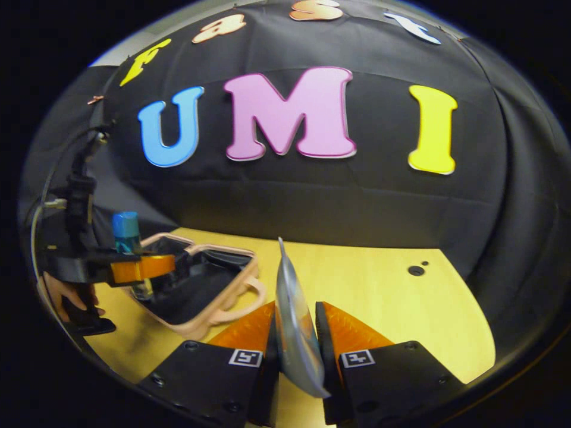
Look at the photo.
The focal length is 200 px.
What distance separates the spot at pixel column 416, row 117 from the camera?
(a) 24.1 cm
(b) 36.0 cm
(b)
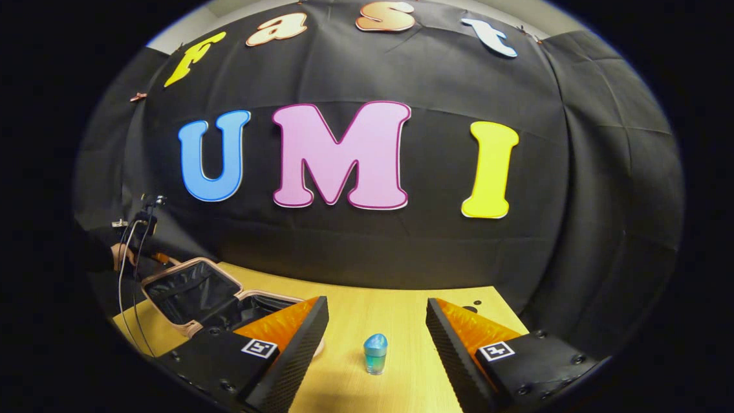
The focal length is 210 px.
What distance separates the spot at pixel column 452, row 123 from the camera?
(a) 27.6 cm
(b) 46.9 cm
(b)
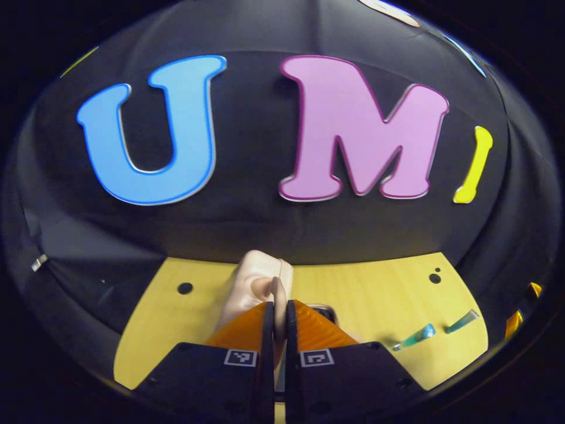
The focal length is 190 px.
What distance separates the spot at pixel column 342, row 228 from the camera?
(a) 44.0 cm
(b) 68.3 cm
(a)
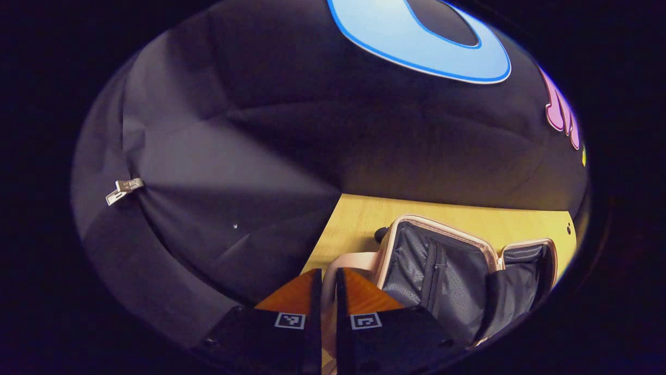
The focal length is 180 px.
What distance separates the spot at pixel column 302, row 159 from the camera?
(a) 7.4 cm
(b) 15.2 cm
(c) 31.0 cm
(c)
